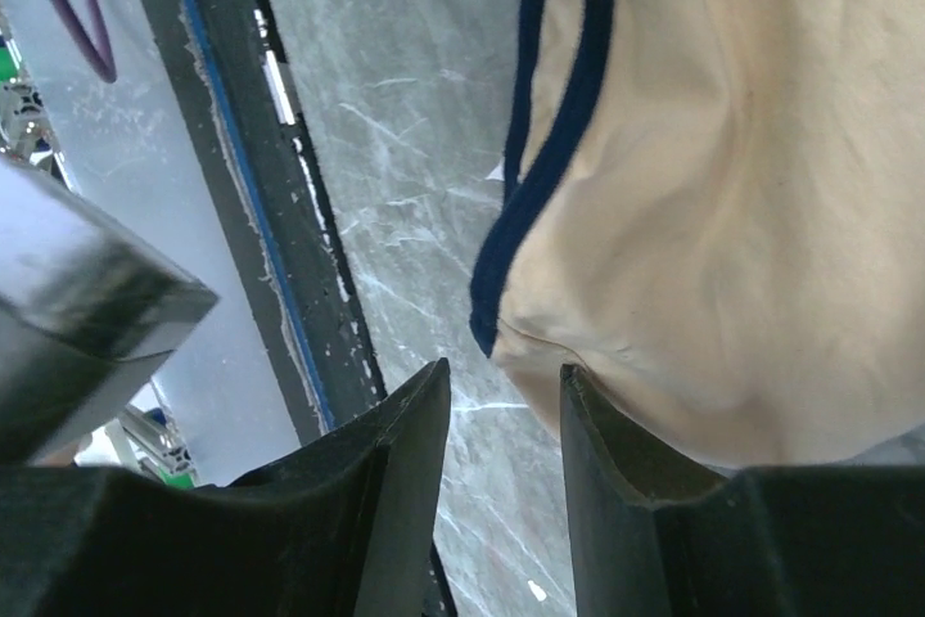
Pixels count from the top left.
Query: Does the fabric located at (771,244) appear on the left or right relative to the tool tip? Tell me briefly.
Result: Hmm, right.
